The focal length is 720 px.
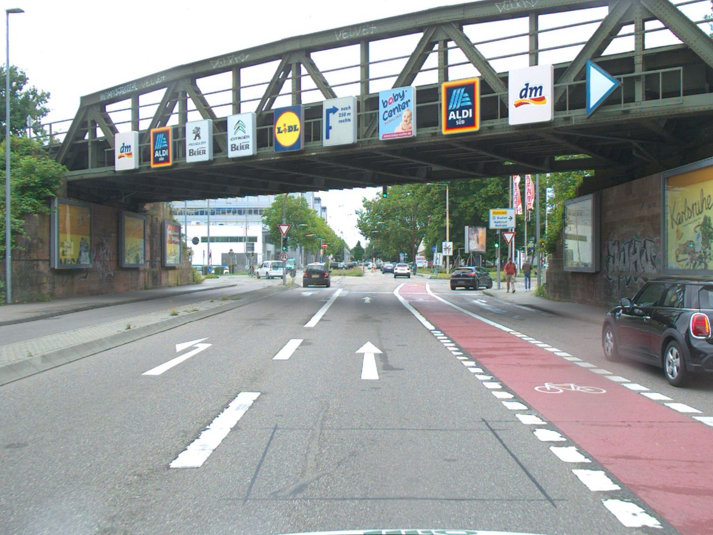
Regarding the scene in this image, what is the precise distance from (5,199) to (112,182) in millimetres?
4611

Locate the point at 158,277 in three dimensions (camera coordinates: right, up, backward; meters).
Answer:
(-12.37, -0.62, -45.55)

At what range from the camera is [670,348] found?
31.4 feet

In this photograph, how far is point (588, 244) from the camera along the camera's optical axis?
1073 inches

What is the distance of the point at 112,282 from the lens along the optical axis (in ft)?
122

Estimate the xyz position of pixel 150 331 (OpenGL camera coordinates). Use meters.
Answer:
(-4.26, -1.26, -15.11)

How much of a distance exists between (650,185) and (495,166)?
936 centimetres

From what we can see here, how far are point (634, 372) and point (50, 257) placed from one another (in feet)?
83.9

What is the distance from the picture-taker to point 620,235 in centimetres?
2452

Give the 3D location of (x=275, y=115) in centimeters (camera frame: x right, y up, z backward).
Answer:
(-282, 504, -2512)

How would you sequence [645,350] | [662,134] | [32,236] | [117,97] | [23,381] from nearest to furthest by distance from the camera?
[23,381] → [645,350] → [662,134] → [32,236] → [117,97]

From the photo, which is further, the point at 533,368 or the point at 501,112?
the point at 501,112

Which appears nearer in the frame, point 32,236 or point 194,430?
point 194,430

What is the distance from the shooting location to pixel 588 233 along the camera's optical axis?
88.7 feet

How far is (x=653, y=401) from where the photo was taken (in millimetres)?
8373

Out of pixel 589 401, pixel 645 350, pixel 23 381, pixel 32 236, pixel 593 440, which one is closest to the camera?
pixel 593 440

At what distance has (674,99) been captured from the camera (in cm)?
1776

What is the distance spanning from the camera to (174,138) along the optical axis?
95.4ft

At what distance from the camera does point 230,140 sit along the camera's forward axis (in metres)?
26.3

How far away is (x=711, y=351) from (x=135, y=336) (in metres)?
10.1

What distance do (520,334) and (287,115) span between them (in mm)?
12213

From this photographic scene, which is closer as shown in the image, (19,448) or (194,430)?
(19,448)

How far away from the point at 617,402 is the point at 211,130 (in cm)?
2154
